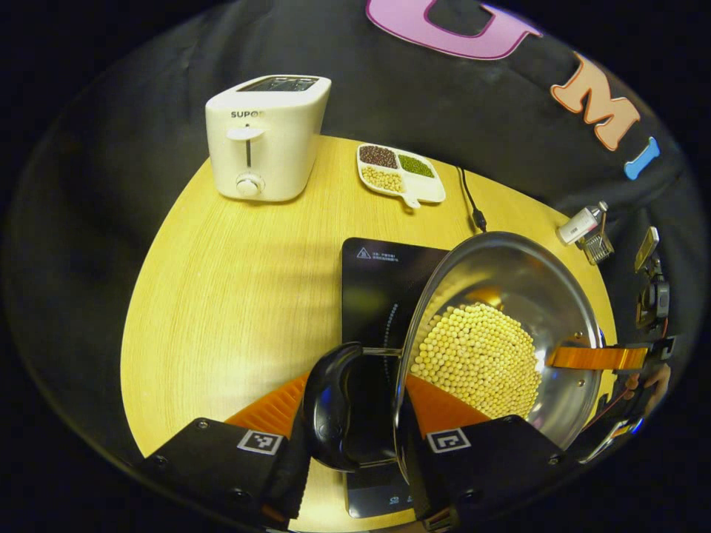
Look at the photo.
point (517, 275) camera depth - 0.191 meters
point (494, 246) camera depth - 0.165 meters
point (495, 326) camera depth - 0.196 meters
point (358, 209) camera depth - 0.325 meters
point (442, 181) camera depth - 0.427 meters
point (213, 323) camera depth - 0.198 meters
camera range to point (218, 265) - 0.231 meters
